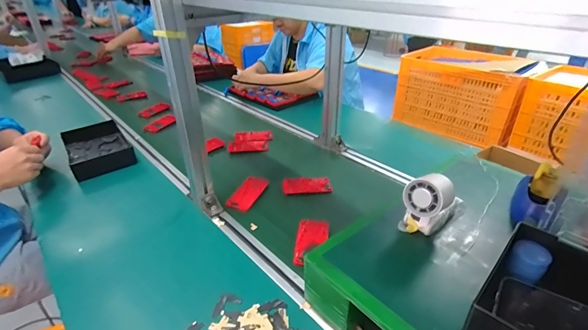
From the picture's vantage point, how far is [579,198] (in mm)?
340

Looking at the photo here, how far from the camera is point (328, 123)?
3.184 ft

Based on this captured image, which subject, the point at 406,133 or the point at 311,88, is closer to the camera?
the point at 311,88

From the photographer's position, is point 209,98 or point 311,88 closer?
point 311,88

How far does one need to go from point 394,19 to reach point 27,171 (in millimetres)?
880

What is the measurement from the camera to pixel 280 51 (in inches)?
59.79

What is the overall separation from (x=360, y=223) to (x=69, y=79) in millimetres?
1790

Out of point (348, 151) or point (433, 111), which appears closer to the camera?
point (348, 151)

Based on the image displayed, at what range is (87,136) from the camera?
1009 mm

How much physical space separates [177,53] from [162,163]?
0.541 metres

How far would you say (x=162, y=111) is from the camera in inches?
51.14

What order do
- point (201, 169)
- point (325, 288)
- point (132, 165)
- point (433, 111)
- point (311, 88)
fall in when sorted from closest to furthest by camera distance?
point (325, 288), point (201, 169), point (132, 165), point (311, 88), point (433, 111)

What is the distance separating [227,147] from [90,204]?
40.1cm

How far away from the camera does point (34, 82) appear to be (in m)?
1.666

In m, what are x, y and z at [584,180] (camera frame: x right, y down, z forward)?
(0.291, 0.015, 0.326)

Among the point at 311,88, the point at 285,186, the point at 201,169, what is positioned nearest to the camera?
the point at 201,169

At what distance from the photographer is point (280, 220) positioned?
810mm

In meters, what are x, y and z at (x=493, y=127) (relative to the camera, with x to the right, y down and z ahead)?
(1.024, -0.190, 1.669)

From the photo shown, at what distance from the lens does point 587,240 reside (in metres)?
0.358

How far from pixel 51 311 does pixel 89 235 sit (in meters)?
0.738

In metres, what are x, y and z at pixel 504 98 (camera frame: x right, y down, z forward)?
(1.018, -0.321, 1.577)

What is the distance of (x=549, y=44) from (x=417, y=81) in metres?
1.666

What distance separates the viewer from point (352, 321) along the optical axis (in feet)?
1.647
